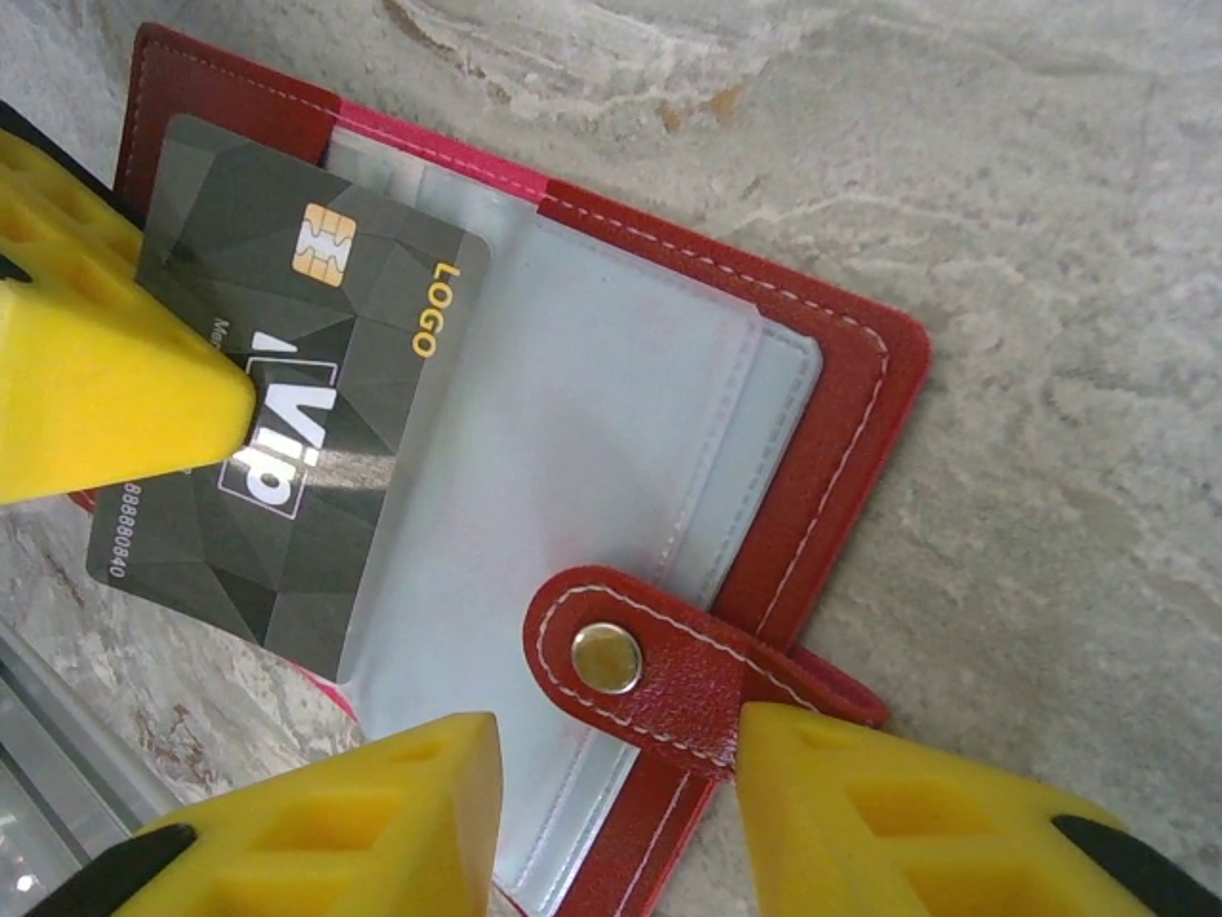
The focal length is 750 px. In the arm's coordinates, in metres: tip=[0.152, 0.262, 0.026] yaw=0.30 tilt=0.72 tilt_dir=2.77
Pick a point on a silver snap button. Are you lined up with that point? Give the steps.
Silver snap button: at (608, 663)
Going straight down, the gripper lands at: (634, 734)
Error right in the picture: about -0.002 m
Error up in the picture: about 0.009 m
Picture right, in the arm's axes = (cos(yaw), sin(yaw)) = (cos(0.30), sin(0.30)) = (0.955, 0.296)
Picture up, in the arm's axes = (-sin(yaw), cos(yaw)) = (-0.296, 0.955)
Move = error right * picture right + error up * picture up = -0.002 * (0.955, 0.296) + 0.009 * (-0.296, 0.955) = (-0.005, 0.008) m
New position = tip + move = (0.152, 0.262) + (-0.005, 0.008) = (0.147, 0.270) m
Length of the move = sqrt((-0.005)^2 + 0.008^2) = 0.009 m
Lined up (within 0.02 m)? 0.009 < 0.02, so yes
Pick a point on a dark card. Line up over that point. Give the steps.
Dark card: at (329, 287)
Going straight down, the gripper lands at: (634, 734)
Error right in the picture: about -0.049 m
Error up in the picture: about 0.063 m
Picture right, in the arm's axes = (cos(yaw), sin(yaw)) = (cos(0.30), sin(0.30)) = (0.955, 0.296)
Picture up, in the arm's axes = (-sin(yaw), cos(yaw)) = (-0.296, 0.955)
Move = error right * picture right + error up * picture up = -0.049 * (0.955, 0.296) + 0.063 * (-0.296, 0.955) = (-0.065, 0.046) m
New position = tip + move = (0.152, 0.262) + (-0.065, 0.046) = (0.087, 0.308) m
Length of the move = sqrt((-0.065)^2 + 0.046^2) = 0.080 m
Lined up before the move (within 0.02 m)? 0.080 >= 0.02, so no
